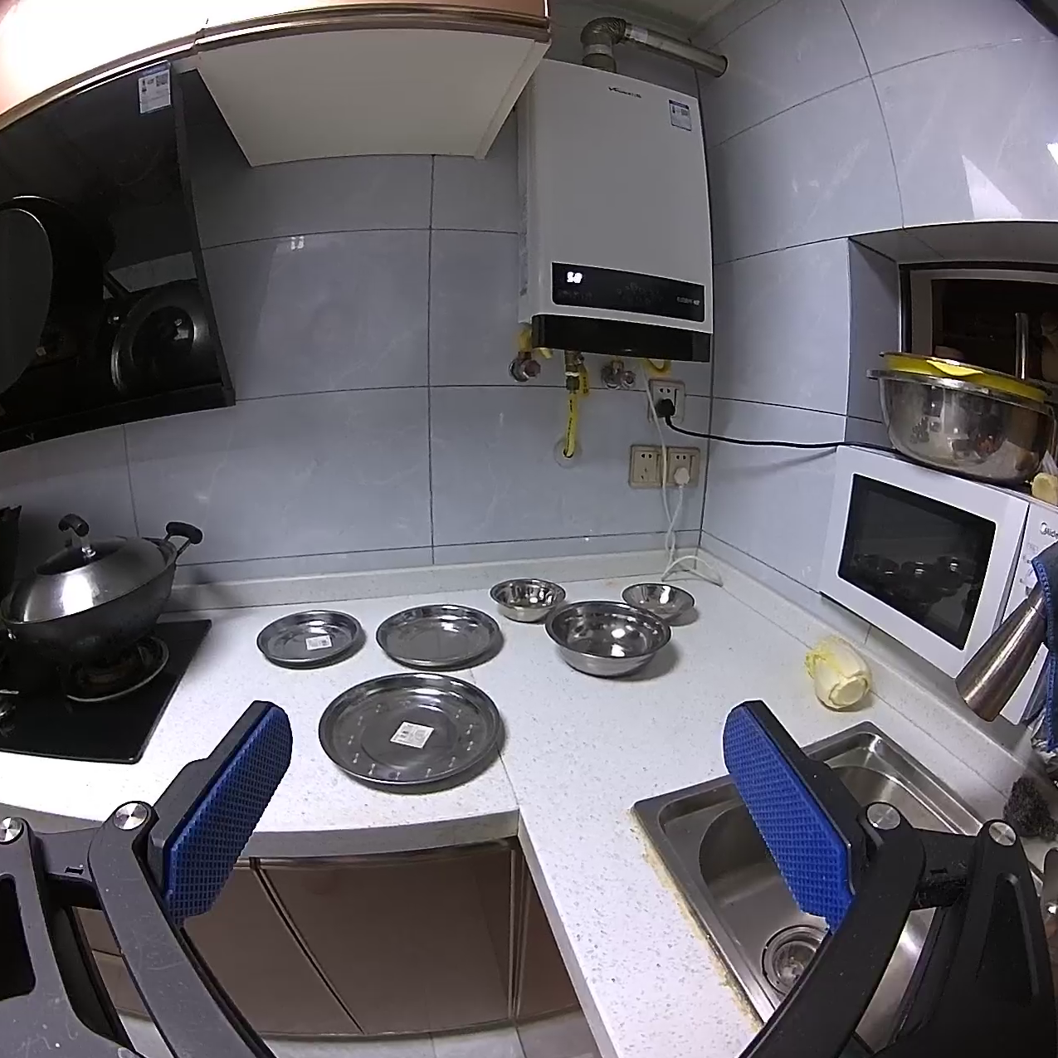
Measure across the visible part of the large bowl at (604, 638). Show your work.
Physical size ≈ 16.8 cm
Edges: (552, 638), (669, 638)
Apparent size = 669 - 552 = 117 px
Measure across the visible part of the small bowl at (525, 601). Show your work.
Physical size ≈ 11.6 cm
Edges: (494, 600), (563, 600)
Apparent size = 563 - 494 = 69 px
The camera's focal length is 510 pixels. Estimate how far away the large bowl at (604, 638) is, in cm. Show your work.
Depth = focal length · physical size / apparent size = 510 · 16.8 / 117 = 73.2 cm
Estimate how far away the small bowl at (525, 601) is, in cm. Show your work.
Depth = focal length · physical size / apparent size = 510 · 11.6 / 69 = 85.7 cm
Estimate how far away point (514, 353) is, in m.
0.849
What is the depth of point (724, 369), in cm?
91.1
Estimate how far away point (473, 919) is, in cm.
51.8
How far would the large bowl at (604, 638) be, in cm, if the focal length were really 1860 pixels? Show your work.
Depth = focal length · physical size / apparent size = 1860 · 16.8 / 117 = 267.1 cm
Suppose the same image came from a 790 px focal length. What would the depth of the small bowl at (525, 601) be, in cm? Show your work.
Depth = focal length · physical size / apparent size = 790 · 11.6 / 69 = 132.8 cm
